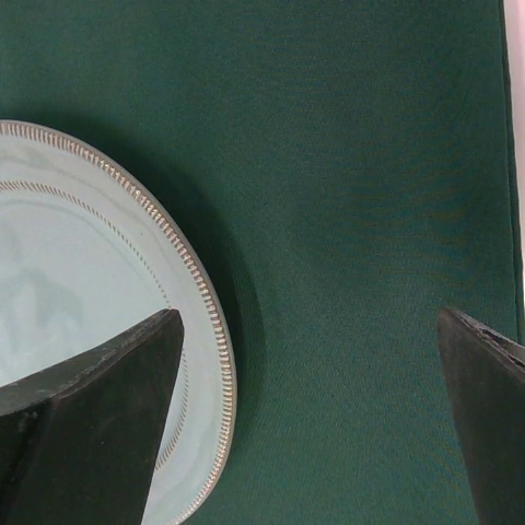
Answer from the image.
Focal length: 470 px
Query: how much further forward from the jaw tips to the green cloth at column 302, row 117
Roughly is fine.
Result: 8 centimeters
Query: how much further forward from the jaw tips to the pale plate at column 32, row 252
Roughly is fine.
Result: 7 centimeters
Query: What left-right shift would put the TCP in line with the pale plate? Roughly is fine.
Result: 14 centimeters to the left
